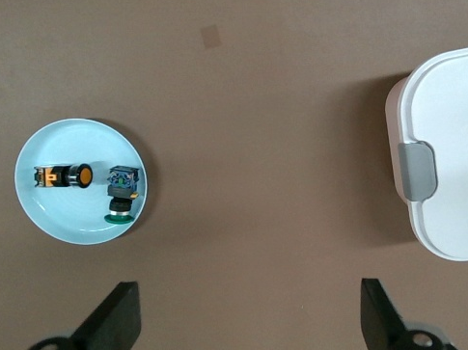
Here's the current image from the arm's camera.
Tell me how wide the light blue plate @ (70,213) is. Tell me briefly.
I'd put it at 18.5 centimetres.
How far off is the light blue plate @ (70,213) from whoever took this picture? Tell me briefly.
Roughly 54.7 centimetres.
